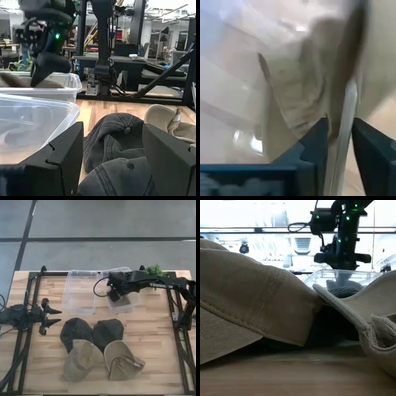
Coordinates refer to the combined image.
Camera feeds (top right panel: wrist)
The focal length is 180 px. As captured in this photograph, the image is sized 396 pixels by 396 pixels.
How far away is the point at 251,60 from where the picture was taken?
9.73 inches

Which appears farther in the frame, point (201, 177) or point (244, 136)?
point (244, 136)

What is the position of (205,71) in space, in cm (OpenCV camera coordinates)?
(-11.5, -3.3, 24.5)

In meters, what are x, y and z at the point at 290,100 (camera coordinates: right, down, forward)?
(-0.008, 0.004, 0.233)

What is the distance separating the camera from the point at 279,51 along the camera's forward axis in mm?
246

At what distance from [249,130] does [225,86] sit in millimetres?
65

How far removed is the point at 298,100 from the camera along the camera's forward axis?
23.0cm

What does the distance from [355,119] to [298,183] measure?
0.072 metres

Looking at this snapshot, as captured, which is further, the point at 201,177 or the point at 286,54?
the point at 286,54

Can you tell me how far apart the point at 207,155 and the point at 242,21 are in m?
0.177

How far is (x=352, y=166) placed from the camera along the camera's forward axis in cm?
24.0

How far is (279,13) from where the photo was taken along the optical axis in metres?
0.253

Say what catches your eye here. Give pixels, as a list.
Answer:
- tan hat (341, 102)

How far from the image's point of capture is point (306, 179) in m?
0.038

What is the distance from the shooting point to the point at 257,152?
0.780 ft

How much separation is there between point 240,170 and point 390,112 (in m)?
0.258

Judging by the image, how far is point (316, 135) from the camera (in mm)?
77

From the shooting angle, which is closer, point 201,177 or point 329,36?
point 201,177
